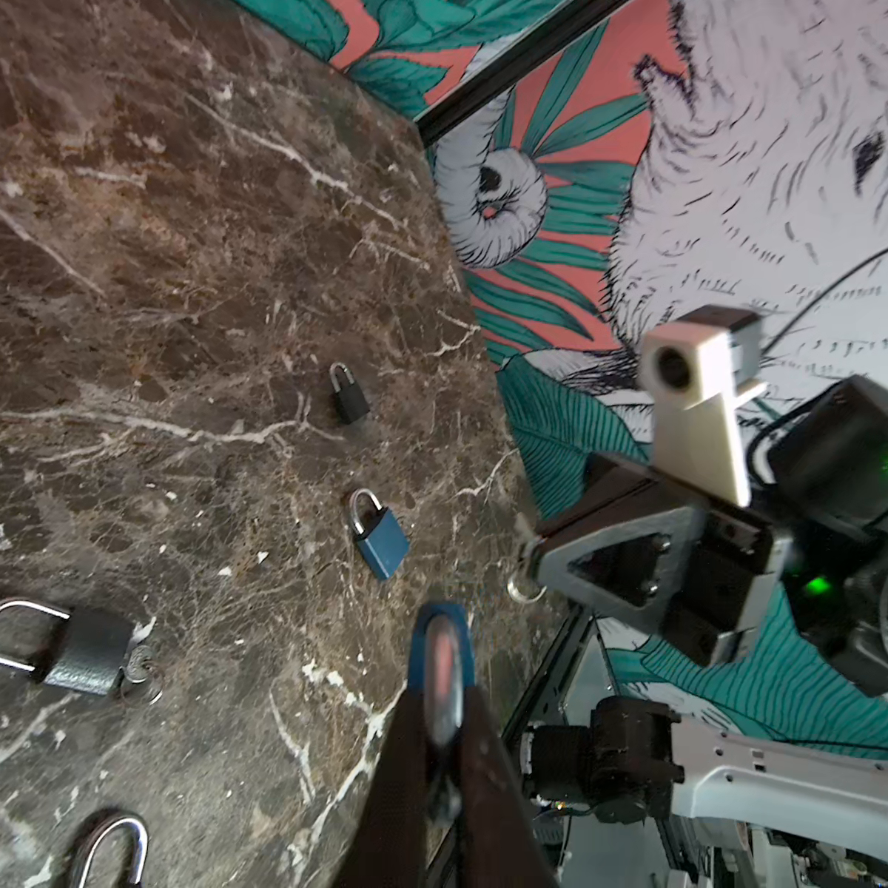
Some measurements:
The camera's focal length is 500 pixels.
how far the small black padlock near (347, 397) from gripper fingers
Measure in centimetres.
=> 35.4
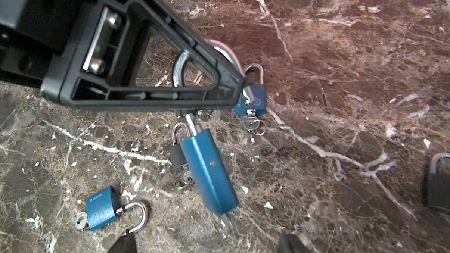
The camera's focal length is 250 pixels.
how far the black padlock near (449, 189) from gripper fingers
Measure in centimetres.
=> 24.2
